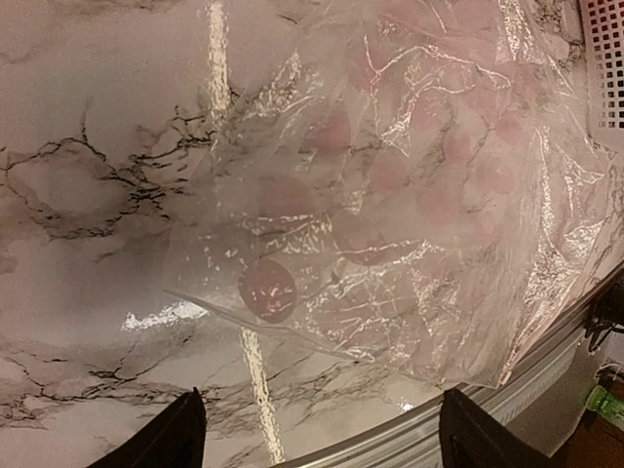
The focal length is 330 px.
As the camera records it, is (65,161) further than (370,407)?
No

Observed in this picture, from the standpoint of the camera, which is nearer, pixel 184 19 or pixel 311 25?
pixel 184 19

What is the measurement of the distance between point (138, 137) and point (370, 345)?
6.60 inches

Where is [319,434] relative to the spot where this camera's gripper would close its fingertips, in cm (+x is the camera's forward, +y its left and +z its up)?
(10.2, 0.0, -7.7)

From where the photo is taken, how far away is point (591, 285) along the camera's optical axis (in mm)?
355

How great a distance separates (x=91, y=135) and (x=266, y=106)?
0.077 m

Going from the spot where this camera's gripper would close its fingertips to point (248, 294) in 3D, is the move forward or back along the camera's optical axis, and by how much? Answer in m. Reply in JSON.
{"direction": "forward", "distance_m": 0.060}

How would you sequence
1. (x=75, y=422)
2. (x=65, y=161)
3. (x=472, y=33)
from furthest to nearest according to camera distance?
1. (x=472, y=33)
2. (x=75, y=422)
3. (x=65, y=161)

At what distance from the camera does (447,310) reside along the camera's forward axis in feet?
0.703

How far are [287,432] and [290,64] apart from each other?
207 mm

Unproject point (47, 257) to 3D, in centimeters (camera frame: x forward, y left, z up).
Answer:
(11.0, 11.8, -0.8)

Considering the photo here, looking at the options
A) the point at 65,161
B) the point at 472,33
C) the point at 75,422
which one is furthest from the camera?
the point at 472,33

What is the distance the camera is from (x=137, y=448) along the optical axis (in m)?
0.059

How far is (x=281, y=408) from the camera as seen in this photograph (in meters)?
0.177

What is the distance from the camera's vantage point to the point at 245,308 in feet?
0.505

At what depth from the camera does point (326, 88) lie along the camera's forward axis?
0.475ft

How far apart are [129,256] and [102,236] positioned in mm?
15

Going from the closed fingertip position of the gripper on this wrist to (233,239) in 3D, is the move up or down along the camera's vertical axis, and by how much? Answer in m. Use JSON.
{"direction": "up", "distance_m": 0.054}

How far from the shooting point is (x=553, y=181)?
0.244 meters

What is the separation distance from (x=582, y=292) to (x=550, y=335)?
0.303 ft

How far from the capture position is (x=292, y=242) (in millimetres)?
156

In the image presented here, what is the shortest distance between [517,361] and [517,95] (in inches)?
9.99

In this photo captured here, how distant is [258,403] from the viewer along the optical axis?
0.557 ft

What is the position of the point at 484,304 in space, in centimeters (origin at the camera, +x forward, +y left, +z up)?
(23.3, -13.0, -5.0)

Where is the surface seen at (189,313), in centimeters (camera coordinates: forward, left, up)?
(14.3, 6.0, -3.4)

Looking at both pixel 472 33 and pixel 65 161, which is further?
pixel 472 33

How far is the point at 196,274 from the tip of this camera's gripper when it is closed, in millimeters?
82
